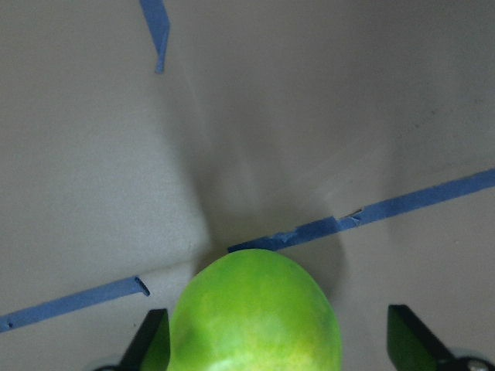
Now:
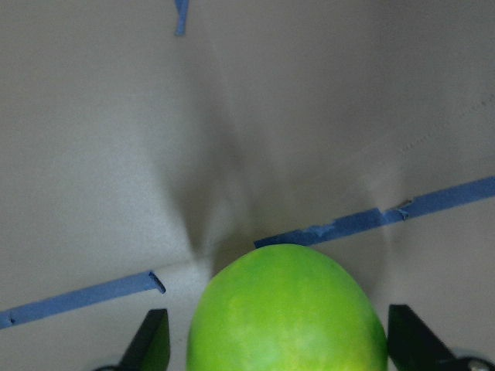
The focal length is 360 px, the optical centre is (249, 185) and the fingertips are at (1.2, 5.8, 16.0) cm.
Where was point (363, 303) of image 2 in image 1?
[316, 296]
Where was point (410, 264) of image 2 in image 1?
[364, 265]
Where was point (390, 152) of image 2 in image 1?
[342, 168]
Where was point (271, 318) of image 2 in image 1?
[236, 309]
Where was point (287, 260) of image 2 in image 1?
[252, 262]
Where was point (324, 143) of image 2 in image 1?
[285, 161]
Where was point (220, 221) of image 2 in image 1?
[197, 230]
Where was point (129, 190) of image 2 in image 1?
[117, 204]
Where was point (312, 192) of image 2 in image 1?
[277, 204]
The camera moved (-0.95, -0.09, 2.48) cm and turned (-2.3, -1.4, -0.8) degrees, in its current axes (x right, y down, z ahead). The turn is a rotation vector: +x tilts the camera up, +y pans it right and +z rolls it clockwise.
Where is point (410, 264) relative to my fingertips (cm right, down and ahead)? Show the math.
In image 1: (364, 265)
Lens distortion: small
Corrected for the turn = (364, 265) rotated by (2.3, 1.4, 0.8) degrees = (372, 252)
Disparity in x = 372 - 410 = -38 px
Pixels from centre = 372 - 249 = 123 px
Depth = (focal length * move right - pixels from centre * move ahead) / disparity = (360 * (-0.95) - 123 * 2.48) / (-38) = (-342 - 305.04) / (-38) = -647.04 / (-38) = 17.0 cm
Right of the camera = (x - centre x) * depth / focal length = (410 - 249) * 17.0 / 360 = 7.6 cm
Down from the camera = (y - centre y) * depth / focal length = (264 - 185) * 17.0 / 360 = 3.7 cm
From the fingertips = (right, down, depth) - fingertips = (7.6, 3.7, 17.0) - (1.2, 5.8, 16.0) = (6.4, -2.1, 1.0) cm
Between the fingers? no
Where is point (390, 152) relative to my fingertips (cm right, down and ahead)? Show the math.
In image 1: (342, 168)
Lens distortion: small
Corrected for the turn = (342, 168) rotated by (2.3, 1.4, 0.8) degrees = (352, 155)
Disparity in x = 352 - 390 = -38 px
Pixels from centre = 352 - 249 = 103 px
Depth = (focal length * move right - pixels from centre * move ahead) / disparity = (360 * (-0.95) - 103 * 2.48) / (-38) = (-342 - 255.44) / (-38) = -597.44 / (-38) = 15.7 cm
Right of the camera = (x - centre x) * depth / focal length = (390 - 249) * 15.7 / 360 = 6.1 cm
Down from the camera = (y - centre y) * depth / focal length = (152 - 185) * 15.7 / 360 = -1.4 cm
From the fingertips = (right, down, depth) - fingertips = (6.1, -1.4, 15.7) - (1.2, 5.8, 16.0) = (4.9, -7.2, -0.3) cm
Between the fingers? no
